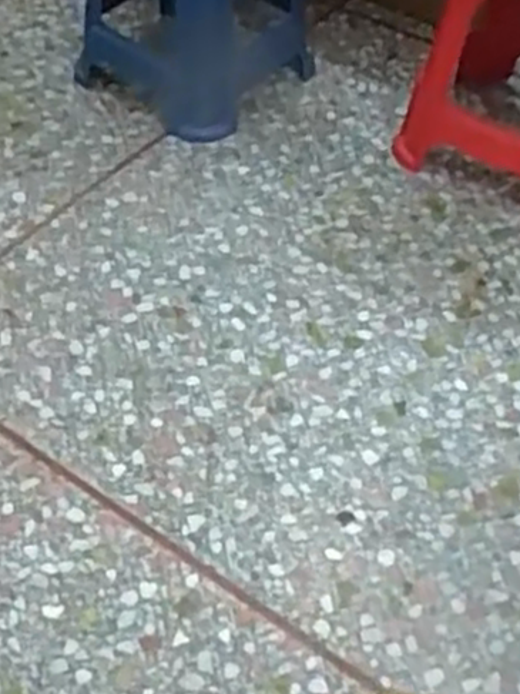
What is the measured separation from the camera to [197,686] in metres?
1.13

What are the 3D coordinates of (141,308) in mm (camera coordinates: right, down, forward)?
(-178, -59, 1506)

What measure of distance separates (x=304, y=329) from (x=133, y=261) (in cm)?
29.6

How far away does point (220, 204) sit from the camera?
167.1cm

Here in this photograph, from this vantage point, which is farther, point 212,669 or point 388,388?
point 388,388

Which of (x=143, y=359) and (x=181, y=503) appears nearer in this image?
(x=181, y=503)

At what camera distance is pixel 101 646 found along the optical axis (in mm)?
1157

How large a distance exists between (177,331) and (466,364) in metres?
0.42

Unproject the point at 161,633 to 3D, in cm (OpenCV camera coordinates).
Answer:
(-11.3, 32.4, 117.2)

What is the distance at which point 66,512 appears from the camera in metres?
1.27

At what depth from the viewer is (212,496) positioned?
51.09 inches

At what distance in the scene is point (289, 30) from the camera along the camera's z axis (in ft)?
6.22

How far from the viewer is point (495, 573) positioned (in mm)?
1253

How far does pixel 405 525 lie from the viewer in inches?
50.78

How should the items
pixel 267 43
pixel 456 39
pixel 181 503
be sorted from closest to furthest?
pixel 181 503
pixel 456 39
pixel 267 43

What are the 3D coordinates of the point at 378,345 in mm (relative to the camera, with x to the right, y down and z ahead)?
(172, -4, 1477)

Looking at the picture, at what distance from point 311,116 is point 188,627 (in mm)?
1034

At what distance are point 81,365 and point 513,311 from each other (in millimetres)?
654

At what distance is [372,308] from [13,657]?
2.342 ft

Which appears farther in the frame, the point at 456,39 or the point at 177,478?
the point at 456,39

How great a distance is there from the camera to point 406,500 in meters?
1.32

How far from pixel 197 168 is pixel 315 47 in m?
0.46

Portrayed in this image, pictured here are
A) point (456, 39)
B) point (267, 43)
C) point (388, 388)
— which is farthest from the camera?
point (267, 43)
